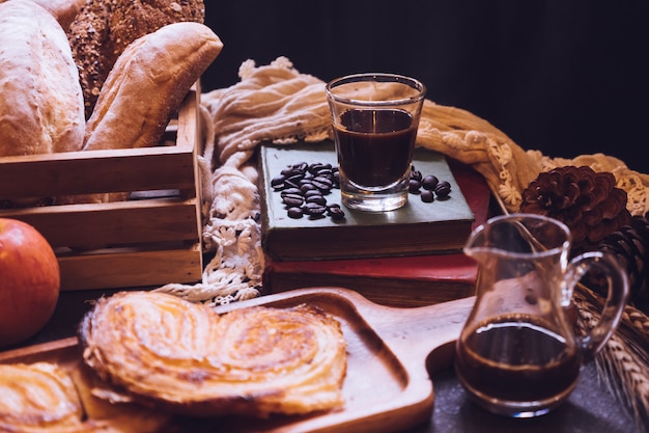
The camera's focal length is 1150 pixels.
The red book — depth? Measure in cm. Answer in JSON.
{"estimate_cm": 61.7}
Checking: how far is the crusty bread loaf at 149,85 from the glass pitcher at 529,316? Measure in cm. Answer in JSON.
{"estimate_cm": 25.6}
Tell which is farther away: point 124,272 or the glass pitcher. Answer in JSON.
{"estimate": "point 124,272"}
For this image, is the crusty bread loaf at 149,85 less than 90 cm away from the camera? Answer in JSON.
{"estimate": true}
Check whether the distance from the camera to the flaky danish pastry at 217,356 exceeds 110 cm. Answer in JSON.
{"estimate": false}
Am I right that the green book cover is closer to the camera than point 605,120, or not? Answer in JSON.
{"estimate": true}
